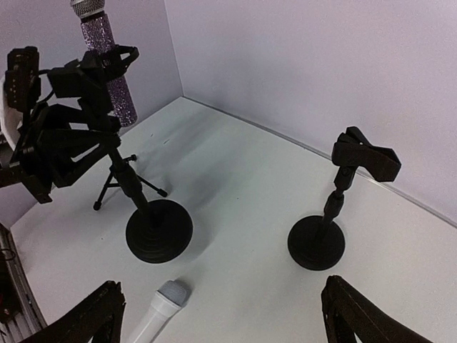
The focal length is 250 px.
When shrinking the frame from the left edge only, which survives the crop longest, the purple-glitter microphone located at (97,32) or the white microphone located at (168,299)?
the white microphone
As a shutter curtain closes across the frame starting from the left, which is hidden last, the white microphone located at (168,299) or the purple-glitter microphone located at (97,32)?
the white microphone
